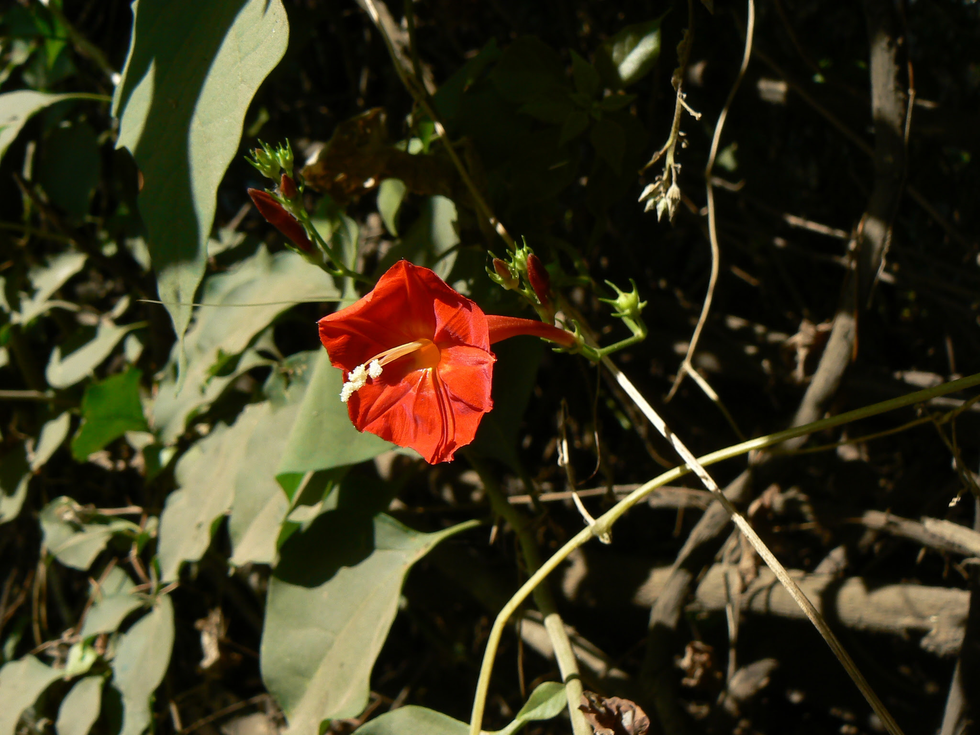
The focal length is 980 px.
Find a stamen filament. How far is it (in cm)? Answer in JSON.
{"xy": [376, 366], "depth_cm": 11.7}
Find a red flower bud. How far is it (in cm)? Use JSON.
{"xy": [280, 218], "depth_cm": 12.4}
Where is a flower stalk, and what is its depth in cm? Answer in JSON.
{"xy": [293, 210], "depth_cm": 12.9}
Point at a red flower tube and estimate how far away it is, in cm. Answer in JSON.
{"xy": [420, 361], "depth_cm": 12.5}
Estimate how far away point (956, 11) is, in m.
0.18
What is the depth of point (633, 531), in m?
0.19
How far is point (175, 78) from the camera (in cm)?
12.7
